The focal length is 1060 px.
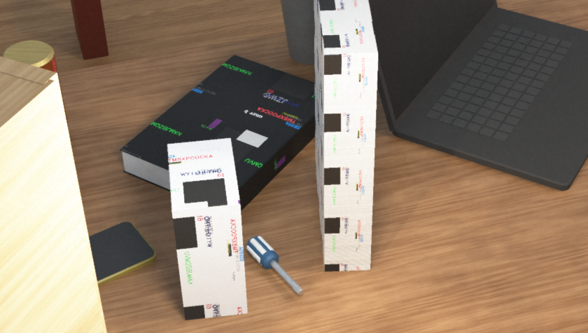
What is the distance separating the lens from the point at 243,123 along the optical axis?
1.360 metres

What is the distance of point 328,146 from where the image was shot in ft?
3.563

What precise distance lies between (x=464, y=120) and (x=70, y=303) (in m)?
0.782

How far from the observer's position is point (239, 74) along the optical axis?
1445 mm

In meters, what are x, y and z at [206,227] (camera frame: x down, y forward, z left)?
(0.061, 1.066, 0.088)

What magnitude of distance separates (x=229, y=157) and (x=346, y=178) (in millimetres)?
123

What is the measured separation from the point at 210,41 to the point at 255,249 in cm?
171.3

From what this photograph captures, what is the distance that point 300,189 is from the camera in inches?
51.64

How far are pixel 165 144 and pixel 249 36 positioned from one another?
1576 mm

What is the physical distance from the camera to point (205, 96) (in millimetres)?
1407

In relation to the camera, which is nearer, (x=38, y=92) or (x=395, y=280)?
(x=38, y=92)

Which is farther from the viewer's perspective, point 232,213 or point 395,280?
point 395,280

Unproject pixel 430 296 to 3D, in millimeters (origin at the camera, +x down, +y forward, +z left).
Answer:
(142, 1168, -149)

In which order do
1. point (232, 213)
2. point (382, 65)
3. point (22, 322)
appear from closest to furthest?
point (22, 322), point (232, 213), point (382, 65)

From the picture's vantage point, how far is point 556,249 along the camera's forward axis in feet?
4.004

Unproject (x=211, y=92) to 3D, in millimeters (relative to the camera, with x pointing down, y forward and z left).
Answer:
(-99, 1415, 110)

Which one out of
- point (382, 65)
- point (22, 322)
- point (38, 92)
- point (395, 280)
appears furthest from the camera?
point (382, 65)

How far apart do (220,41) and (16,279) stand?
2.235 m

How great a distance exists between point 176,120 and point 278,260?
0.887ft

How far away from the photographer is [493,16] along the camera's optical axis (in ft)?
5.230

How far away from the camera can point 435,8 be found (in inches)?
57.23

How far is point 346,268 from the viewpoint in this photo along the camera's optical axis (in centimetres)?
119.7
